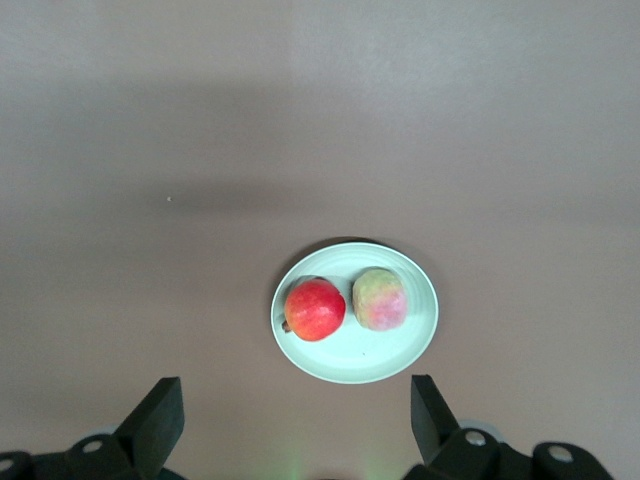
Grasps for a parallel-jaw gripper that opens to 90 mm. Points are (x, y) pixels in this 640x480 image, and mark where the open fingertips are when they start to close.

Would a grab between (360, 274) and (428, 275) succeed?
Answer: No

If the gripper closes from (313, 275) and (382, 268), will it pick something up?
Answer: No

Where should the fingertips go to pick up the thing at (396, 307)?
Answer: [[347, 300], [410, 303]]

